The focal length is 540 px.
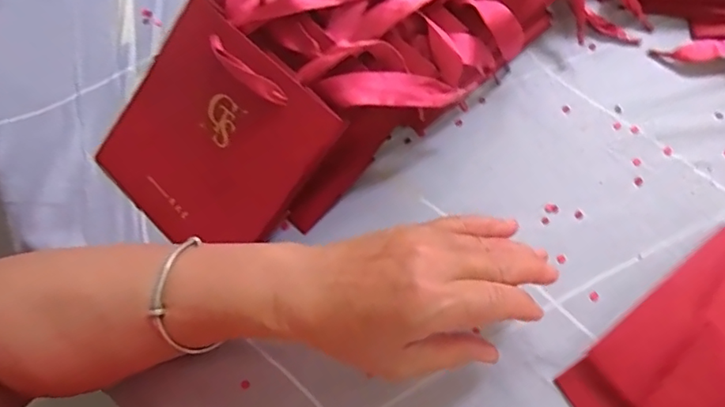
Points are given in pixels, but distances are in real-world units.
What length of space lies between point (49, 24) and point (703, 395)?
1.768ft

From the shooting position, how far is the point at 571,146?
15.21 inches

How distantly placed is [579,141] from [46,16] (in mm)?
435

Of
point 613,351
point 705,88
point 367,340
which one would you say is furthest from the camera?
point 705,88

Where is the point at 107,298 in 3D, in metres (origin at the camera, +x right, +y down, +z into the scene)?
(-0.132, 0.050, 0.296)

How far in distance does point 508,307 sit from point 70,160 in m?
0.325

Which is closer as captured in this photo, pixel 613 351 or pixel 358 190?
pixel 613 351

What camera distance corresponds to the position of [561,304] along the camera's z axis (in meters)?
0.338

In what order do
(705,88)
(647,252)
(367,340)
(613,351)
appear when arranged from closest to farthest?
(367,340), (613,351), (647,252), (705,88)

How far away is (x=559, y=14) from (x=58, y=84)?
1.279 ft

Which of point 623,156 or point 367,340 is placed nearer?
point 367,340

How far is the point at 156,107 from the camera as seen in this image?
382 mm

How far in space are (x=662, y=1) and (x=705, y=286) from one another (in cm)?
23.5

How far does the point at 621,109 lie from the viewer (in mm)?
393

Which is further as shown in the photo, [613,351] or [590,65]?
[590,65]

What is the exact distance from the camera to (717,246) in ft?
1.100

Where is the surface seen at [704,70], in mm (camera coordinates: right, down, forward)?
(262, -102, 401)

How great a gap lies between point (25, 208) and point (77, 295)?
0.445ft

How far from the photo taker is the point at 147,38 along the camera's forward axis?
455 mm

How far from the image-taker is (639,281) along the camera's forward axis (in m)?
0.340

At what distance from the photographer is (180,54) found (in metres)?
0.374

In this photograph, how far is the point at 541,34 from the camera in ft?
1.375

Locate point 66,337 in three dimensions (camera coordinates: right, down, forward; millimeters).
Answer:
(-152, 70, 294)
